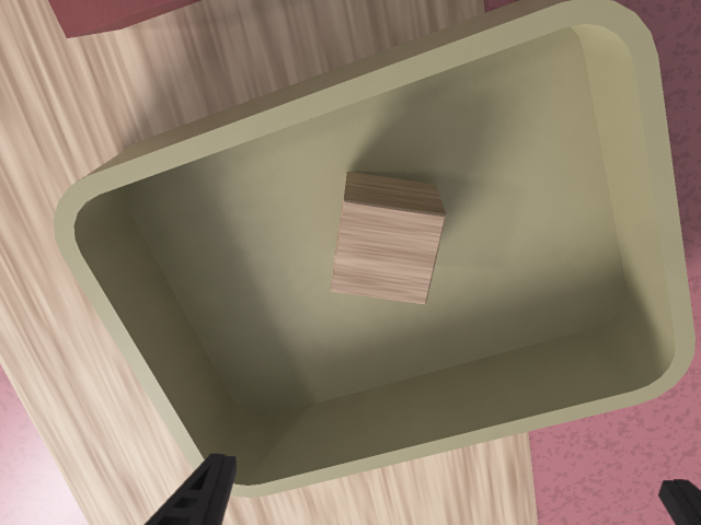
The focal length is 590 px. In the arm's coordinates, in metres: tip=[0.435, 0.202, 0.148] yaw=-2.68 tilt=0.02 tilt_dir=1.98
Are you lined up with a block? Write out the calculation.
Block: at (388, 237)
Spot straight below the gripper: (409, 236)
Error right in the picture ≈ -0.008 m
Error up in the picture ≈ -0.001 m
Picture right, in the arm's axes = (cos(yaw), sin(yaw)) = (cos(-2.68), sin(-2.68)) = (-0.895, -0.445)
Picture up, in the arm's axes = (-sin(yaw), cos(yaw)) = (0.445, -0.895)
Move = error right · picture right + error up · picture up = -0.008 · (-0.895, -0.445) + (-0.001) · (0.445, -0.895) = (0.007, 0.004) m
New position = tip + move = (0.435, 0.202) + (0.007, 0.004) = (0.442, 0.206) m
Distance to move = √(0.007² + 0.004²) = 0.008 m
Lined up (within 0.02 m)? 0.008 < 0.02, so yes
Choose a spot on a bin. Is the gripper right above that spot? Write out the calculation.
Bin: at (512, 270)
Spot straight below the gripper: (409, 236)
Error right in the picture ≈ 0.052 m
Error up in the picture ≈ -0.030 m
Picture right, in the arm's axes = (cos(yaw), sin(yaw)) = (cos(-2.68), sin(-2.68)) = (-0.895, -0.445)
Picture up, in the arm's axes = (-sin(yaw), cos(yaw)) = (0.445, -0.895)
Move = error right · picture right + error up · picture up = 0.052 · (-0.895, -0.445) + (-0.030) · (0.445, -0.895) = (-0.060, 0.004) m
New position = tip + move = (0.435, 0.202) + (-0.060, 0.004) = (0.375, 0.206) m
Distance to move = √((-0.060)² + 0.004²) = 0.060 m
Lined up (within 0.02 m)? 0.060 ≥ 0.02, so no
